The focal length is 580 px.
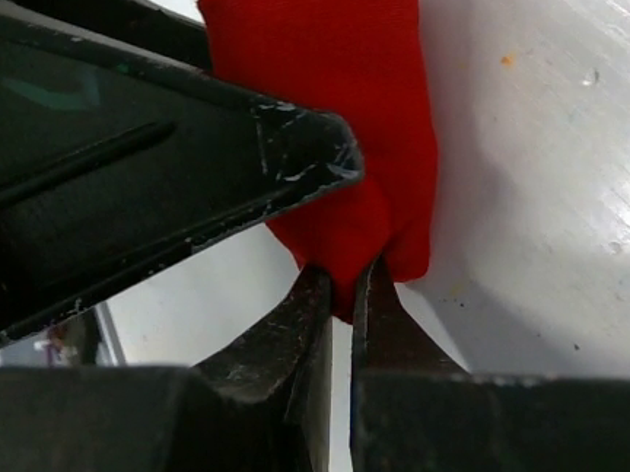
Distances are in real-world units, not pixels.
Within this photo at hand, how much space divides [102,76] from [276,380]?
0.062 metres

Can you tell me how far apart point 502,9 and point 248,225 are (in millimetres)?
73

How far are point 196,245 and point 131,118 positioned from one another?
26 millimetres

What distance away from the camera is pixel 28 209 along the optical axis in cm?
11.0

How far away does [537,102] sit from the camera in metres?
0.116

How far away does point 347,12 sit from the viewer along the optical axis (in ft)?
0.382

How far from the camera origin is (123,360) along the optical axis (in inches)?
16.18

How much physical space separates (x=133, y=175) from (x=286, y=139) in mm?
29

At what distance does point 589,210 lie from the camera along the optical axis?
10.9 cm

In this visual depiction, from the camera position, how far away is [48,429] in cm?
3.4

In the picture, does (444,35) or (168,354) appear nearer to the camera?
(444,35)

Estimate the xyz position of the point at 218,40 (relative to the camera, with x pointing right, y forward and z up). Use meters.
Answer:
(-0.021, 0.121, 0.042)

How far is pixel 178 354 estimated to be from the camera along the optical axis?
31.6 centimetres

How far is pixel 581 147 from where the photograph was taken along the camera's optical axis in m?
0.109

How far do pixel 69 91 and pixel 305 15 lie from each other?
48 millimetres

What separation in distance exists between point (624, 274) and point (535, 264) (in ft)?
0.066

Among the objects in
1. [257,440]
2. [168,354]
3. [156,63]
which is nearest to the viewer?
[257,440]

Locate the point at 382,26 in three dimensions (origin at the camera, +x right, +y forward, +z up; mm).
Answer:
(14, 119, 45)

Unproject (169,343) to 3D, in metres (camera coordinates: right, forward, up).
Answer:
(-0.078, 0.325, -0.058)

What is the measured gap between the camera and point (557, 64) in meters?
0.111

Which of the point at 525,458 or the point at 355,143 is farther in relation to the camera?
the point at 355,143

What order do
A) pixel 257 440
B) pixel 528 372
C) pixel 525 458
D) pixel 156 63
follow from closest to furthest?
pixel 525 458 → pixel 257 440 → pixel 156 63 → pixel 528 372

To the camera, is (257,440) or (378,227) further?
(378,227)
